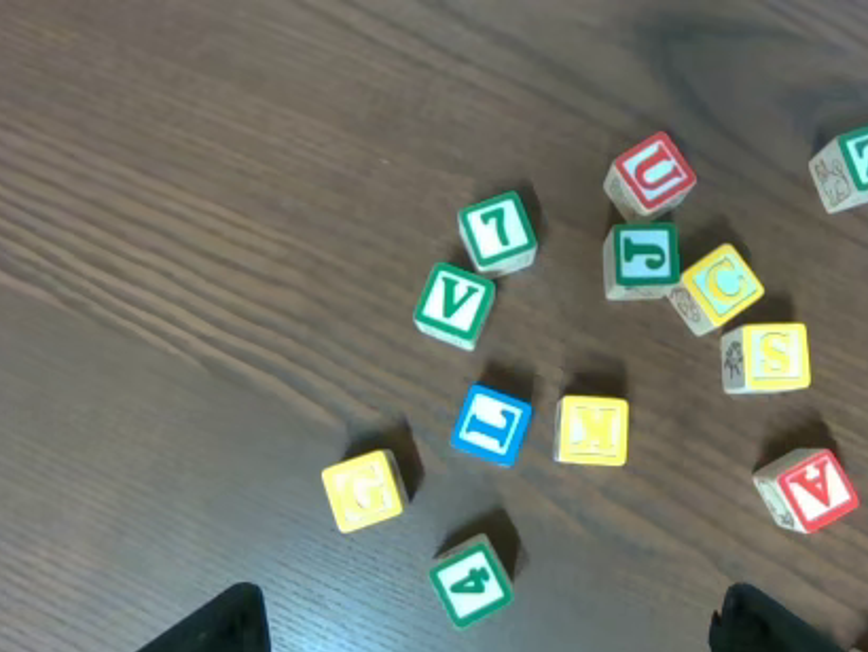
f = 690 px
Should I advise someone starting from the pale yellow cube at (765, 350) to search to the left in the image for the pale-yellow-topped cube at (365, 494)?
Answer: yes
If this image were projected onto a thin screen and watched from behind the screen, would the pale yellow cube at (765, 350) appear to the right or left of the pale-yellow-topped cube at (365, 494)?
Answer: left
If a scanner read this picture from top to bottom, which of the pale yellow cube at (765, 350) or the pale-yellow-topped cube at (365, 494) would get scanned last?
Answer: the pale-yellow-topped cube
